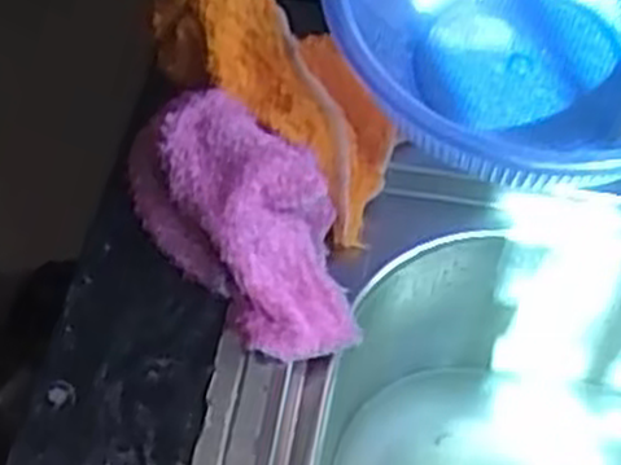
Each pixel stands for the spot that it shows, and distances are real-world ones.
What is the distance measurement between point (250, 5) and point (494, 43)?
16.3 centimetres

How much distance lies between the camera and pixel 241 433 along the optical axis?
0.49 metres

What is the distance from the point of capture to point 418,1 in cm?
67.1

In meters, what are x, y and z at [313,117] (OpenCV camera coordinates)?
(0.001, -0.065, 0.580)

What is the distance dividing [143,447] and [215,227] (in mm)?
112

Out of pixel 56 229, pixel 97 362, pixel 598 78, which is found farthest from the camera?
pixel 56 229

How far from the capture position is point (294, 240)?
53.0cm

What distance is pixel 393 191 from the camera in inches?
24.09

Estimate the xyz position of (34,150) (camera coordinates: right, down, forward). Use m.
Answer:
(-0.294, -0.087, 1.087)

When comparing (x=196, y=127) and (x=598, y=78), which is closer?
(x=196, y=127)

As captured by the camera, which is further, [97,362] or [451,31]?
[451,31]

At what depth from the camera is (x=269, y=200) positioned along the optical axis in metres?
0.53

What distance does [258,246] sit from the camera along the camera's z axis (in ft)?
1.70

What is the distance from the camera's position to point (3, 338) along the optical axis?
1174 millimetres

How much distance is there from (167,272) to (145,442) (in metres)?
0.10

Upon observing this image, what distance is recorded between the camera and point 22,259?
3.989ft

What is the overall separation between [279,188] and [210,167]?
0.122ft

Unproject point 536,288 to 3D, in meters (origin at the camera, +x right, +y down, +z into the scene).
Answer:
(0.138, 0.034, 0.645)

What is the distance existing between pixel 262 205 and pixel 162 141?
67 mm

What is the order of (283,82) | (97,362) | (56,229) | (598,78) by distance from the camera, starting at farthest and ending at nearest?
(56,229)
(598,78)
(283,82)
(97,362)

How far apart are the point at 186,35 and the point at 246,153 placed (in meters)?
0.12

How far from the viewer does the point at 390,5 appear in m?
0.65

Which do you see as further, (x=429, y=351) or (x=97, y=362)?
(x=429, y=351)
